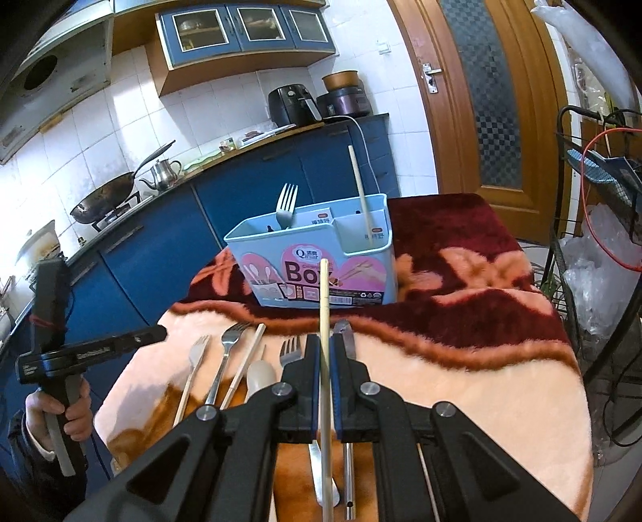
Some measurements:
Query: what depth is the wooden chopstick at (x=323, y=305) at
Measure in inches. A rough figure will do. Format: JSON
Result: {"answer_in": 5}
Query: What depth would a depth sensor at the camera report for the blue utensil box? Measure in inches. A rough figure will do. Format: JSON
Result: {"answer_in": 10}
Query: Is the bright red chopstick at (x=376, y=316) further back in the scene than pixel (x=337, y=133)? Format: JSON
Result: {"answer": null}
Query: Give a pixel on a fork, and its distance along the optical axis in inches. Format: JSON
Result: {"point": [285, 207], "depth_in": 12}
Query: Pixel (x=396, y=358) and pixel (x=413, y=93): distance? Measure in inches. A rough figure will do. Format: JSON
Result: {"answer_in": 59}
